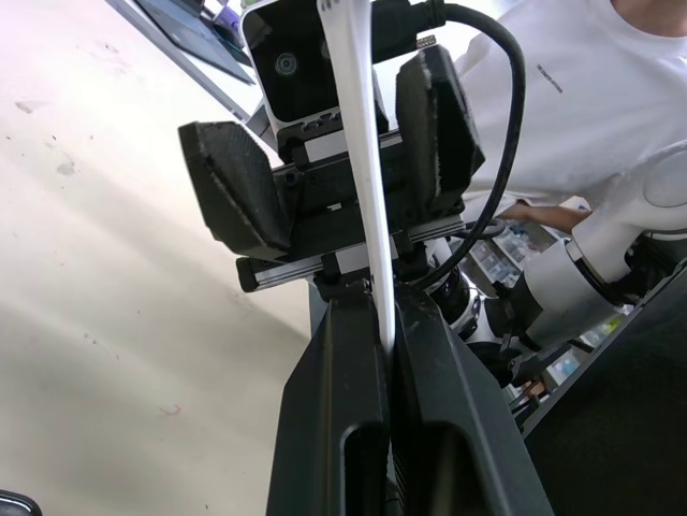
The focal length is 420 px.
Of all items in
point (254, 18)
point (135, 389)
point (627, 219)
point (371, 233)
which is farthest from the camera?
point (627, 219)

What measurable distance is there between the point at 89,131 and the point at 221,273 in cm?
13.0

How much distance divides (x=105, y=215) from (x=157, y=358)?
9.5 centimetres

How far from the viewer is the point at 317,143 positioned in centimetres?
14.8

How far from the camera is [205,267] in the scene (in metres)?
0.28

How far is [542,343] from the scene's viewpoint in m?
0.32

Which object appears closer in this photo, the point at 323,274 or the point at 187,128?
the point at 187,128

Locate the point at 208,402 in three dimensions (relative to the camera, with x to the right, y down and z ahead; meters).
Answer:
(-0.064, 0.071, 0.204)

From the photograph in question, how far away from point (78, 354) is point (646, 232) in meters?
0.33

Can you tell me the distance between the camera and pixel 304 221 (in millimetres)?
146

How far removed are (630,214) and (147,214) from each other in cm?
31.4

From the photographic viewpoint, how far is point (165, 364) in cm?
20.1

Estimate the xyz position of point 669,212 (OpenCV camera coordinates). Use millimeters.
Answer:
(204, -27, 258)

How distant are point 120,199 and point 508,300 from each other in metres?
0.29

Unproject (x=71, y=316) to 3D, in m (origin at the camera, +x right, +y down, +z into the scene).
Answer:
(-0.116, 0.026, 0.181)

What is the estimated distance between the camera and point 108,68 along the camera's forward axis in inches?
14.53

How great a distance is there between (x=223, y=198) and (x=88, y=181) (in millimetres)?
212

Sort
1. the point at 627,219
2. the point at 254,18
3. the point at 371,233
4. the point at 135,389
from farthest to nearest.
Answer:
the point at 627,219 → the point at 135,389 → the point at 254,18 → the point at 371,233

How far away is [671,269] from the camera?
10.19 inches

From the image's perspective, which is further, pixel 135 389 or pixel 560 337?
pixel 560 337

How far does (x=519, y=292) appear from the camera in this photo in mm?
332

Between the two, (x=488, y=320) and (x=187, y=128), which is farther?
(x=488, y=320)

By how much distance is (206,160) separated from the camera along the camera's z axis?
78 millimetres
